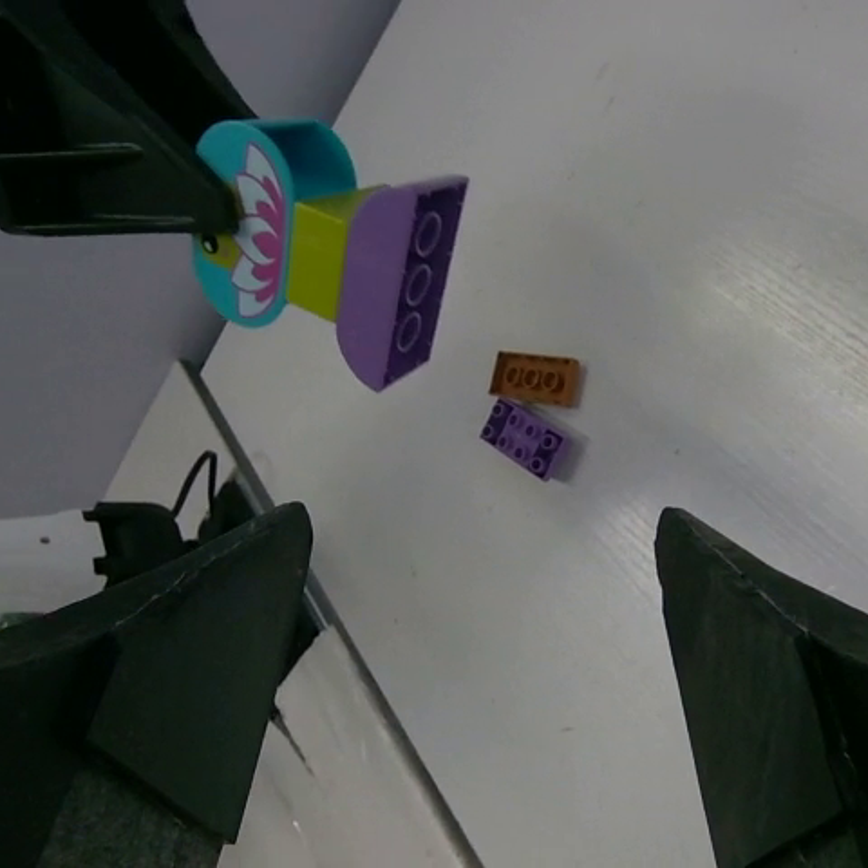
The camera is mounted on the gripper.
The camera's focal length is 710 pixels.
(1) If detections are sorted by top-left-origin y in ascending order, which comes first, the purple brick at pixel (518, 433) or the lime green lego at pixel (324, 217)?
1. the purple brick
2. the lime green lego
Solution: 2
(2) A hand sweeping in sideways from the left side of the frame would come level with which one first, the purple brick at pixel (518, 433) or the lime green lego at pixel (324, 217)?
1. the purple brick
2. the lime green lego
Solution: 2
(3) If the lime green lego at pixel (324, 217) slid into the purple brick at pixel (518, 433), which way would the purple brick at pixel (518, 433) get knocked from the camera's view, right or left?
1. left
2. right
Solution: 2
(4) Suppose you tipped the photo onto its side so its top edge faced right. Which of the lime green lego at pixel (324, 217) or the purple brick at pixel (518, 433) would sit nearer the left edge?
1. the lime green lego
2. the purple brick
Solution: 2
